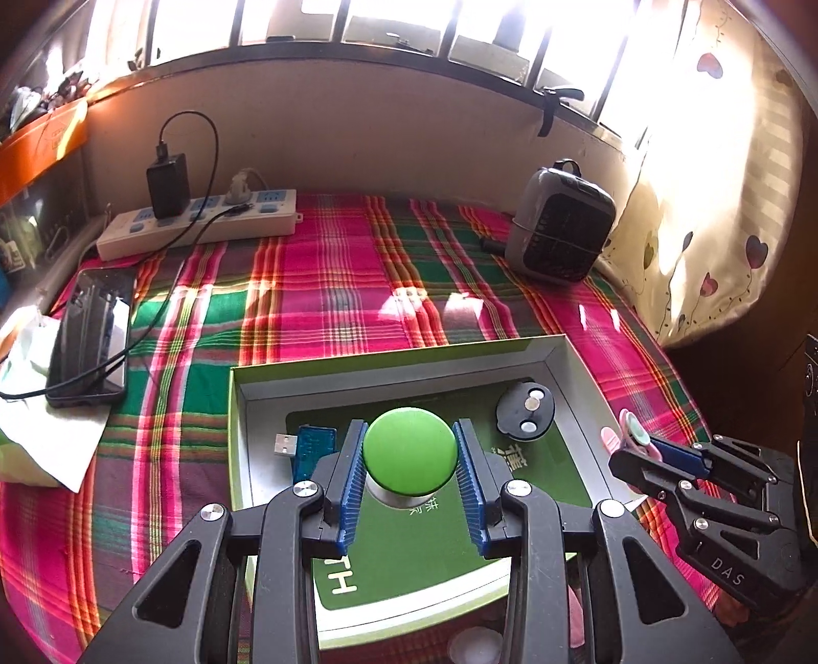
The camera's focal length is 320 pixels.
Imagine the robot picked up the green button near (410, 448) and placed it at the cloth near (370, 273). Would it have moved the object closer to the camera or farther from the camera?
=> farther
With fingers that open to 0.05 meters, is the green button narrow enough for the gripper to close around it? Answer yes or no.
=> yes
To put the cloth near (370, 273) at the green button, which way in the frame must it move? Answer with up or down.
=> down
